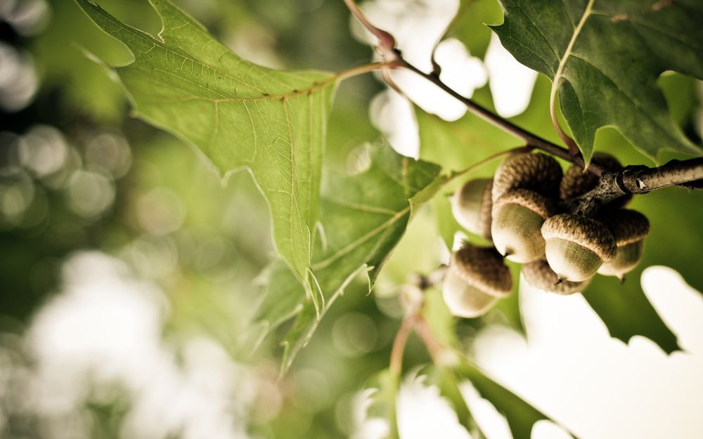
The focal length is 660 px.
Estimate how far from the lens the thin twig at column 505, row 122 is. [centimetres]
15.1 cm from the camera.
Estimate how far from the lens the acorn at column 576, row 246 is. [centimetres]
13.1 cm from the camera.
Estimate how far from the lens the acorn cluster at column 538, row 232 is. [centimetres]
14.1 cm from the camera.
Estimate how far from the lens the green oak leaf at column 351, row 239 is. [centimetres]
17.3 cm from the camera.
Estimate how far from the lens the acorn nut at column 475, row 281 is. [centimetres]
15.9 cm from the camera.
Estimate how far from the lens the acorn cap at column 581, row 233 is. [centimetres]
13.1 cm from the camera.
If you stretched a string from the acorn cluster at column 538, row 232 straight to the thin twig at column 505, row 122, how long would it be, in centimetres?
They're about 2.8 cm apart.
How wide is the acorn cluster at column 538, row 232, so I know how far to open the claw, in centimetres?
Approximately 4.3 cm.
